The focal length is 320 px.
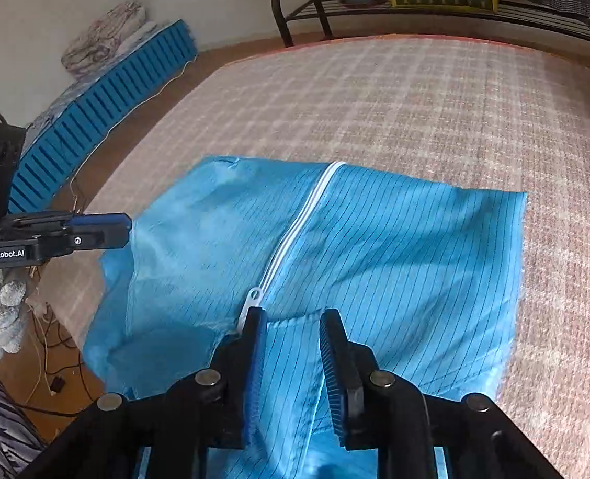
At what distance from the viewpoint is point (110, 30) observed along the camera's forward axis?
149.8 cm

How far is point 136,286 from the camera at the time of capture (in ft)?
0.893

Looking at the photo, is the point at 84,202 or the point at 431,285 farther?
the point at 84,202

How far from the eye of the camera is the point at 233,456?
0.512ft

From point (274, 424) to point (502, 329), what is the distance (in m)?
0.136

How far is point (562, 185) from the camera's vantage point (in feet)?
0.720

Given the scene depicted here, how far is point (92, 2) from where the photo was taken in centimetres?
162.0

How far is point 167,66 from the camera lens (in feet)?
5.709

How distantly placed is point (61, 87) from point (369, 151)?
2767mm

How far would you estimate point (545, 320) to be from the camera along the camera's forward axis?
0.170 metres

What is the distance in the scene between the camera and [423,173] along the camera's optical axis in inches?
10.94

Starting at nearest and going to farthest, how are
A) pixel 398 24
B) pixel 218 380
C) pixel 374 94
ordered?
1. pixel 218 380
2. pixel 374 94
3. pixel 398 24

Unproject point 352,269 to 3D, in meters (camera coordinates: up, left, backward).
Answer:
(-0.019, -0.036, -0.200)

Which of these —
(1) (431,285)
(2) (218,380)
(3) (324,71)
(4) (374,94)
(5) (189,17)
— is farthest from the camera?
(5) (189,17)

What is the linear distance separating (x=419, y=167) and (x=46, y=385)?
42.54 inches

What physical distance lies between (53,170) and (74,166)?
131mm

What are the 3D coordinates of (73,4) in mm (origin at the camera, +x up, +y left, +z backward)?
(1883, 1776, -1584)

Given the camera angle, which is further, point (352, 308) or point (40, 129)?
point (40, 129)

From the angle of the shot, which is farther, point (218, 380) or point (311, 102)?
point (311, 102)

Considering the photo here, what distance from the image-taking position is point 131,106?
64.41 inches

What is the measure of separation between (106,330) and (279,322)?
0.572ft

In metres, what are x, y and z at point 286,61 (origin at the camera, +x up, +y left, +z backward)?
(0.336, 0.015, -0.544)

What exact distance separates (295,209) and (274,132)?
178mm
